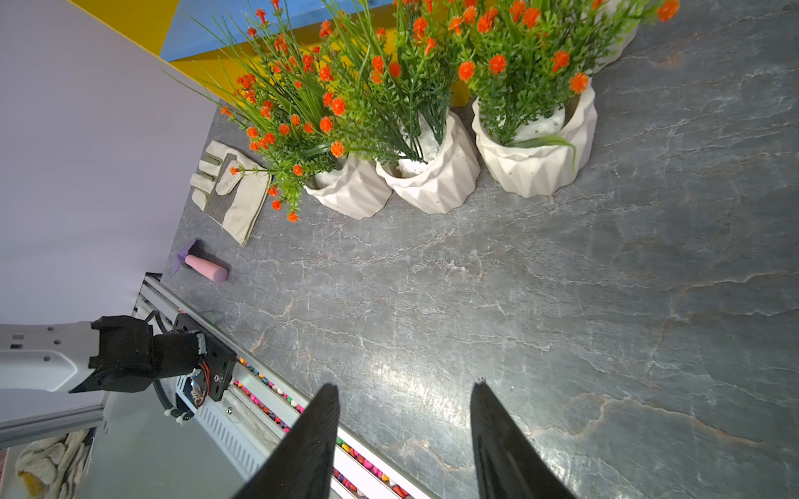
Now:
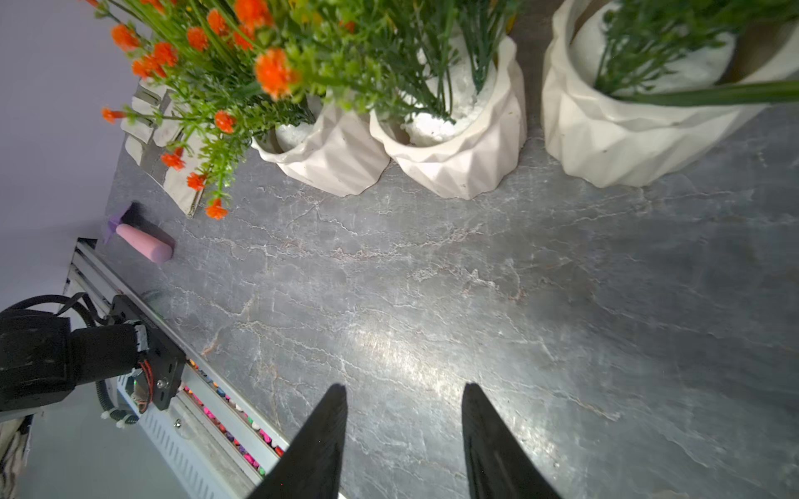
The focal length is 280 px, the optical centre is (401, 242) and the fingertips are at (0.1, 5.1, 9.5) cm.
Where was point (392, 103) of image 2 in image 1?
[386, 155]
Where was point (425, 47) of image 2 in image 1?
[402, 127]
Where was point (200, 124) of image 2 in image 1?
[279, 173]
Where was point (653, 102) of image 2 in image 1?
[518, 146]
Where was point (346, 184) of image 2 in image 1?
[363, 209]
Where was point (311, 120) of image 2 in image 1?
[339, 168]
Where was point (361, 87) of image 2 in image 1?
[369, 150]
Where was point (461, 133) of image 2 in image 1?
[429, 168]
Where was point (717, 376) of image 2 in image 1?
[604, 311]
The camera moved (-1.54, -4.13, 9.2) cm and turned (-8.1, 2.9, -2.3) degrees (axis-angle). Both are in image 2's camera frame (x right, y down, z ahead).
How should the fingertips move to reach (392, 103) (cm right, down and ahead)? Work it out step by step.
Same point in image 1: (386, 155)
Lens distortion: small
Without the rotation = (386, 155) rotated by (8.1, -2.9, 2.3) degrees = (375, 108)
Disparity in x = 375 - 392 = -17 px
Pixels from centre = 375 - 401 = -26 px
Depth = (focal length * move right - pixels from centre * move ahead) / disparity = (280 * (-1.54) - (-26) * 9.2) / (-17) = (-431.2 - (-239.2)) / (-17) = -192 / (-17) = 11.3 cm
Right of the camera ~ -0.4 cm
Down from the camera ~ -5.2 cm
Offset = (right, down, depth) - fingertips = (-0.4, -5.2, 11.3) - (0.1, 5.1, 9.5) = (-0.5, -10.3, 1.8) cm
If I closed now, would that point be between the fingertips? no
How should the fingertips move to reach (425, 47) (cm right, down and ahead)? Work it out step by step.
Same point in image 1: (402, 127)
Lens distortion: small
Without the rotation = (402, 127) rotated by (8.1, -2.9, 2.3) degrees = (393, 77)
Disparity in x = 393 - 425 = -32 px
Pixels from centre = 393 - 401 = -8 px
Depth = (focal length * move right - pixels from centre * move ahead) / disparity = (280 * (-1.54) - (-8) * 9.2) / (-32) = (-431.2 - (-73.6)) / (-32) = -357.6 / (-32) = 11.2 cm
Right of the camera ~ 1.0 cm
Down from the camera ~ -7.3 cm
Offset = (right, down, depth) - fingertips = (1.0, -7.3, 11.2) - (0.1, 5.1, 9.5) = (0.9, -12.4, 1.7) cm
If I closed now, would that point be between the fingertips? no
